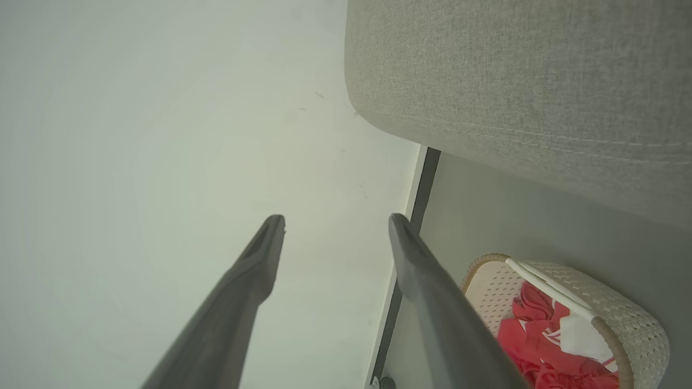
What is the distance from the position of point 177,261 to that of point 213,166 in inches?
10.97

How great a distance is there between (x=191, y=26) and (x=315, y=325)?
854 mm

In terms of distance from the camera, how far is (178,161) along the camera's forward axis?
1.871ft

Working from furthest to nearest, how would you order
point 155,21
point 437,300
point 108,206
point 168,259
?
point 168,259 > point 108,206 > point 155,21 > point 437,300

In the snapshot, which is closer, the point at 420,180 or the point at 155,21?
the point at 155,21

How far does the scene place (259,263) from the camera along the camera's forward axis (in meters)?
0.086

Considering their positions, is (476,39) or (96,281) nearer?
(476,39)

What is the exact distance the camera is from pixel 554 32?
11.4cm

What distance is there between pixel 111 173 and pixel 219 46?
1.160ft

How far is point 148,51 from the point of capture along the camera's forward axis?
0.473 m

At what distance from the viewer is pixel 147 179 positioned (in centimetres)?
56.9

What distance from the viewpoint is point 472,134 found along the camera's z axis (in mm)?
201

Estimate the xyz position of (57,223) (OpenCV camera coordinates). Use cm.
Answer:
(-64.9, 1.3, 55.4)

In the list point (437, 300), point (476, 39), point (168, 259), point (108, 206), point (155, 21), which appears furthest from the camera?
point (168, 259)

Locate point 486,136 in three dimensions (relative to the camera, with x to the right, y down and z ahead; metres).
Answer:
(0.103, -0.059, 0.189)

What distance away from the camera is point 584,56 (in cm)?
10.7

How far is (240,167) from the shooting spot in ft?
2.001

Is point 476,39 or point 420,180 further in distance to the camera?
point 420,180

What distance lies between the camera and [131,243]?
620 millimetres

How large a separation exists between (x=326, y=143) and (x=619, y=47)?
56.8 cm

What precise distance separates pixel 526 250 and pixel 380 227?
371 millimetres

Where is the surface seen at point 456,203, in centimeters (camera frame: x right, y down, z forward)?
(27.9, -3.4, 65.8)

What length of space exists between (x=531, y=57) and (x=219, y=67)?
56.4cm
